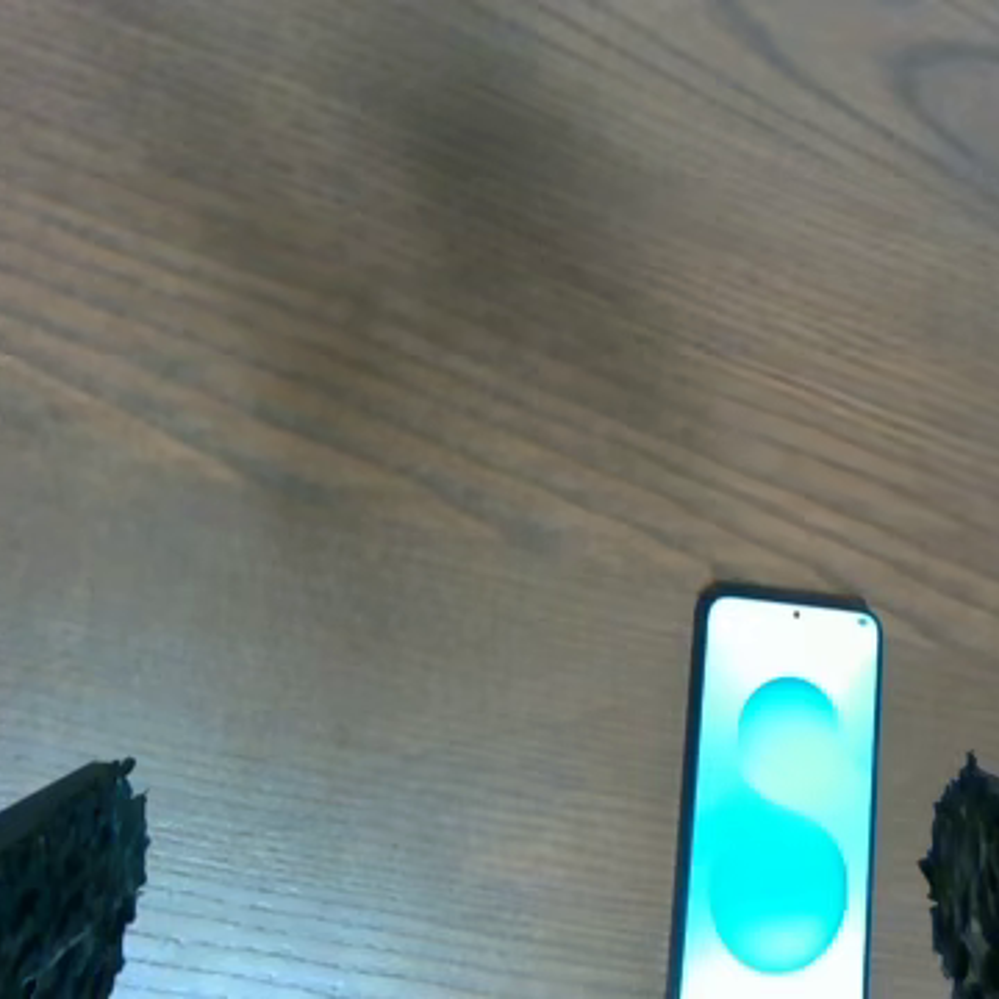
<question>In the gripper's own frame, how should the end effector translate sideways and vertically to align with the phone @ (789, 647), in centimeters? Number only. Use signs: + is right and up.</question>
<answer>9.0, -12.2</answer>
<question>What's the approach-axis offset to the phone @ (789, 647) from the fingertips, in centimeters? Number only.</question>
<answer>20.2</answer>
